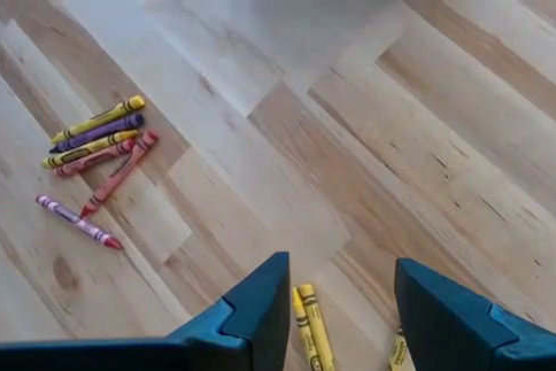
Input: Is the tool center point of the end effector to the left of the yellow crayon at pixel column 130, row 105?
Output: no
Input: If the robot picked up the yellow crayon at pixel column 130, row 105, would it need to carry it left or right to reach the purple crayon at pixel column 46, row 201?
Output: left
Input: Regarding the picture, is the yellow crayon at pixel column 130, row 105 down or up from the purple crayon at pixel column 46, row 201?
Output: up
